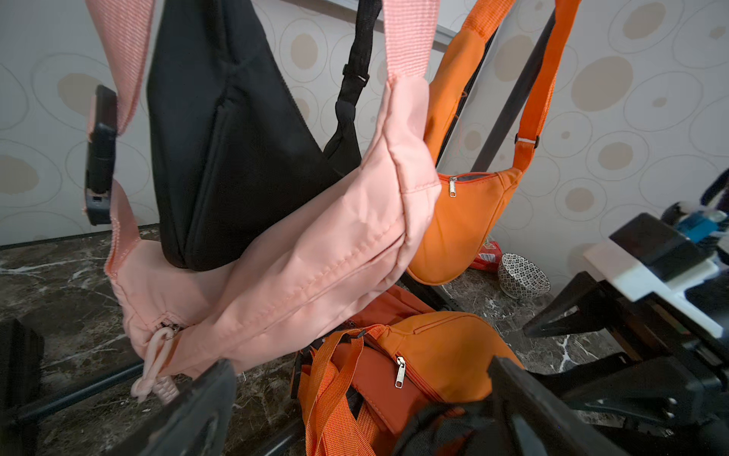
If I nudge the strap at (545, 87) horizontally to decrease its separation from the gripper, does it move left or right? left
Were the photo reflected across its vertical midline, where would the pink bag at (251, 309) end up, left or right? right
